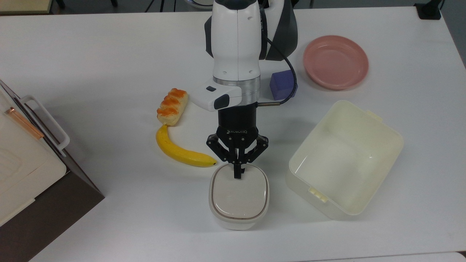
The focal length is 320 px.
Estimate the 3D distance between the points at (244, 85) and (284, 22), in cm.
15.4
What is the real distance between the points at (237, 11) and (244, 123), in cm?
19.9
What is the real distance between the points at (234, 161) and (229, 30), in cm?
27.1
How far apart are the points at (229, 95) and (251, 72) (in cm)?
5.4
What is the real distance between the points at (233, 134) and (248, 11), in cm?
23.5
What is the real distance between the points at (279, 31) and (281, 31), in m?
0.003
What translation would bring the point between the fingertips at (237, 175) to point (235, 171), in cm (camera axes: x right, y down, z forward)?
-0.6, -1.2, -1.7
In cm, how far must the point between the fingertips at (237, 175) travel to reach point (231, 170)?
2.4
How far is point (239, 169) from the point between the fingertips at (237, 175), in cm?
2.7
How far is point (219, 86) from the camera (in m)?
0.569
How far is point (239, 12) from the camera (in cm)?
51.4
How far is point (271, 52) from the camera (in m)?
0.634
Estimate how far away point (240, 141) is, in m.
0.642
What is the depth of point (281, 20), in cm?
60.9
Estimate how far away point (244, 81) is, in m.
0.562
